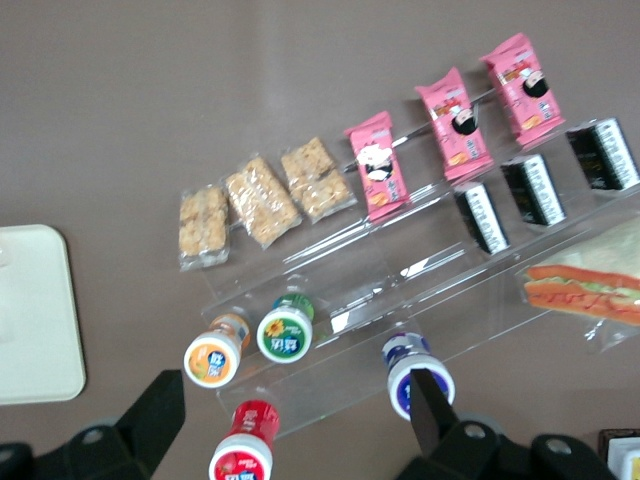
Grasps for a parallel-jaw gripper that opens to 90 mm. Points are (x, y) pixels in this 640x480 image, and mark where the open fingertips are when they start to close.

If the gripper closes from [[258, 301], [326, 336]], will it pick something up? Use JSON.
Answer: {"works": true}

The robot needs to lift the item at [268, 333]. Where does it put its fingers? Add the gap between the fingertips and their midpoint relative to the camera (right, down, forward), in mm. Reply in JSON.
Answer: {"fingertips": [[254, 315], [320, 340]], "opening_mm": 77, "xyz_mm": [-40, 96, 422]}

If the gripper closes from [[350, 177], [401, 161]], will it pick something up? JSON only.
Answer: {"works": true}

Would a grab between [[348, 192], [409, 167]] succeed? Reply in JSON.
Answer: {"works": true}

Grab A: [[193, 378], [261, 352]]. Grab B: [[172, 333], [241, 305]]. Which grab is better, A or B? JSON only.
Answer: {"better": "A", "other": "slips"}

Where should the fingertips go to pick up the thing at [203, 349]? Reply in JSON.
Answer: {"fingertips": [[192, 329], [247, 370]]}

